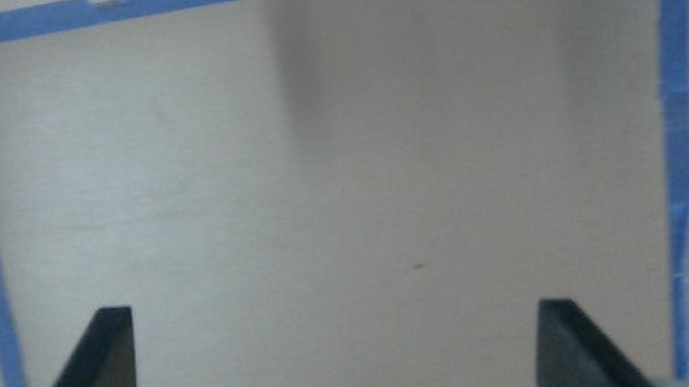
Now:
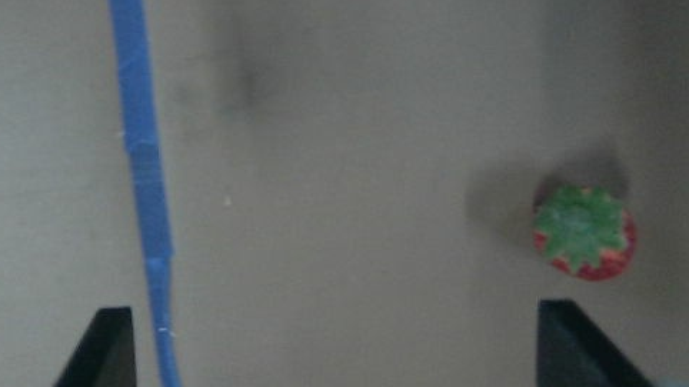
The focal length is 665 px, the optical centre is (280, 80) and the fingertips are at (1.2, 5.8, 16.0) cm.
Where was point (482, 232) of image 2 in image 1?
out of view
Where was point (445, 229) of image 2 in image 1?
out of view
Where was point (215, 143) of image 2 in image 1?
out of view
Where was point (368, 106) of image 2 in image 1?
out of view
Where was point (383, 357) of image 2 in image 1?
out of view
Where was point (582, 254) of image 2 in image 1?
out of view
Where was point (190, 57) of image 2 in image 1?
out of view
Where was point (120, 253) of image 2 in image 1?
[646, 199]
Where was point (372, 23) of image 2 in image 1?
out of view
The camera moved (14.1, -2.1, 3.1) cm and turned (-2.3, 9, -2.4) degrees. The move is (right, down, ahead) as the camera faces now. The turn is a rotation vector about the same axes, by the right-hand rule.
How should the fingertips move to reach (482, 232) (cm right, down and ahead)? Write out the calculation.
Same point in image 1: out of view, so can't triangulate
Depth by eye ≈ 23.9 cm
Right of the camera = (x - centre x) × depth / focal length = (482 - 280) × 23.9 / 665 = 7.3 cm
Down from the camera = (y - centre y) × depth / focal length = (232 - 80) × 23.9 / 665 = 5.5 cm
Offset = (right, down, depth) - fingertips = (7.3, 5.5, 23.9) - (1.2, 5.8, 16.0) = (6.1, -0.3, 7.9) cm
Between the fingers? no
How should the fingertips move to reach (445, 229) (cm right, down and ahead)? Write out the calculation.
Same point in image 1: out of view, so can't triangulate
Depth by eye ≈ 23.6 cm
Right of the camera = (x - centre x) × depth / focal length = (445 - 280) × 23.6 / 665 = 5.9 cm
Down from the camera = (y - centre y) × depth / focal length = (229 - 80) × 23.6 / 665 = 5.3 cm
Offset = (right, down, depth) - fingertips = (5.9, 5.3, 23.6) - (1.2, 5.8, 16.0) = (4.7, -0.5, 7.6) cm
Between the fingers? no
